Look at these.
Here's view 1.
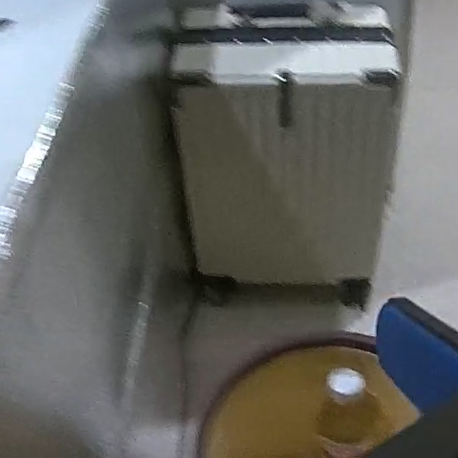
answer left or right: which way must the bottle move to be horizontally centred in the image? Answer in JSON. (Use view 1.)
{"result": "left"}
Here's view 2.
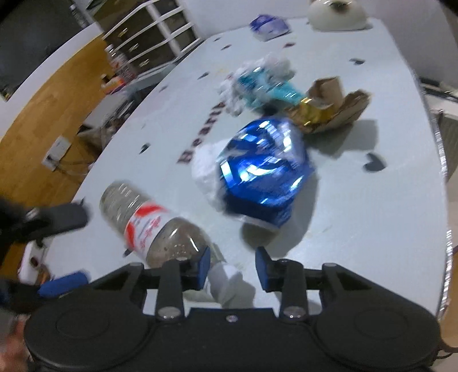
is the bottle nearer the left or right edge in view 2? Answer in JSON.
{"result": "left"}
